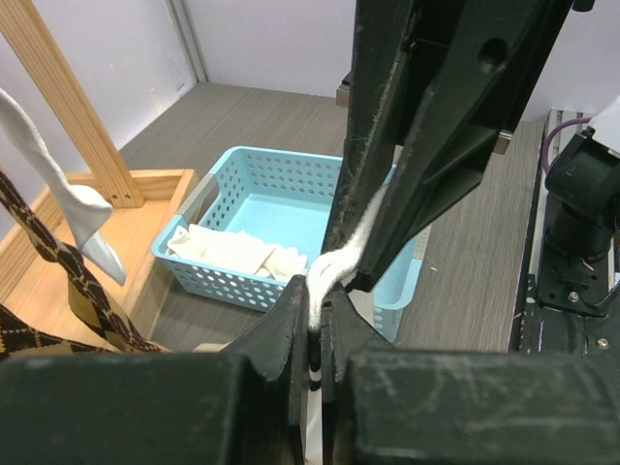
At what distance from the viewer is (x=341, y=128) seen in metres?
0.746

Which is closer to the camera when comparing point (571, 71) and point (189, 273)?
point (189, 273)

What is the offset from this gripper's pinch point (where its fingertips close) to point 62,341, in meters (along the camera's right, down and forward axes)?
(-0.163, 0.053, 0.126)

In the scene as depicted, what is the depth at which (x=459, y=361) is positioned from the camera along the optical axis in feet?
0.109

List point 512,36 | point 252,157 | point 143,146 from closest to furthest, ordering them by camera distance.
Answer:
point 512,36 < point 252,157 < point 143,146

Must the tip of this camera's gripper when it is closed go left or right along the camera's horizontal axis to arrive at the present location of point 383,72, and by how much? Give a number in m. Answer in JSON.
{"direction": "right", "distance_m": 0.022}

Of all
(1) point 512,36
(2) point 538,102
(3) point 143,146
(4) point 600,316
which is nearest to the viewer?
(1) point 512,36

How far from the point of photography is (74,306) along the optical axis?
308 millimetres

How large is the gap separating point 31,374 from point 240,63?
941mm

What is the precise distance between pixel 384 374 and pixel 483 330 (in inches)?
18.02

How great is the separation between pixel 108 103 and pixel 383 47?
777 mm

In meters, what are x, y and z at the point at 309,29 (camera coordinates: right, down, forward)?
(-0.001, -0.374, 0.772)

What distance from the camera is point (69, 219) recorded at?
0.302 m

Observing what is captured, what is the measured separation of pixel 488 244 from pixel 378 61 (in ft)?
1.468

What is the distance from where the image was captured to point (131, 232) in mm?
618

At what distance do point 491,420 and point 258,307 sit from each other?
18.33 inches

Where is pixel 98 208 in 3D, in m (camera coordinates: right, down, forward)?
(-0.145, -0.016, 0.290)

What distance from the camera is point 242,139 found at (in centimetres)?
76.0

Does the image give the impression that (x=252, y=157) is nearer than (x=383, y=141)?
No

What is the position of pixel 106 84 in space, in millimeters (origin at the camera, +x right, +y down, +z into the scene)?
(-369, -267, 763)

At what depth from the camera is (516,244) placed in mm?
516

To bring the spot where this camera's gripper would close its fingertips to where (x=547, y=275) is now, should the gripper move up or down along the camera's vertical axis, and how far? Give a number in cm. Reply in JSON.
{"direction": "down", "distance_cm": 3.0}

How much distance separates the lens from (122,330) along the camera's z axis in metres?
0.304

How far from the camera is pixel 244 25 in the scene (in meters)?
0.825

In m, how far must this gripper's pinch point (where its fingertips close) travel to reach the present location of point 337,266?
0.023

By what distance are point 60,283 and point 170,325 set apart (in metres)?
0.187

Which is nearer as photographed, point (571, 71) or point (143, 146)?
point (571, 71)
